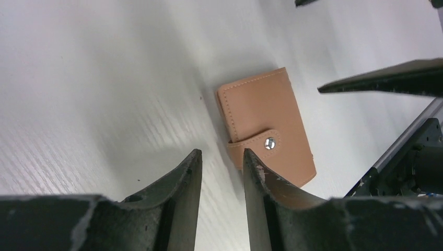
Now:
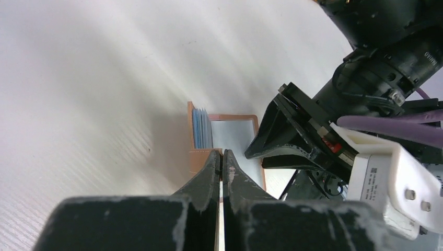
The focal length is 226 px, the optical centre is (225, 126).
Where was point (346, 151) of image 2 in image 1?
moved
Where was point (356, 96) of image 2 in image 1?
moved
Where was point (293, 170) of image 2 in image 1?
[355, 181]
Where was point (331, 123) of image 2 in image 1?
moved
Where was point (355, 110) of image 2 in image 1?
moved
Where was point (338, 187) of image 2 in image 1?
hidden
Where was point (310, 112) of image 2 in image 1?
moved
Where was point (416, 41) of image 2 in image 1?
moved
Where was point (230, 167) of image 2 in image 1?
on the gripper
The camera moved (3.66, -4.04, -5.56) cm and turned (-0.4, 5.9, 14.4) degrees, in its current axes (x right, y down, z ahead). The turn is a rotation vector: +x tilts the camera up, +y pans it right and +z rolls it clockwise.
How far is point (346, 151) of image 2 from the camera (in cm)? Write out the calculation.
Match in image 1: it moved, so can't triangulate
Depth by eye ≈ 16.8 cm
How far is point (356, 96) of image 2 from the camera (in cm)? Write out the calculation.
Match in image 1: it moved, so can't triangulate
Depth by eye ≈ 18.0 cm
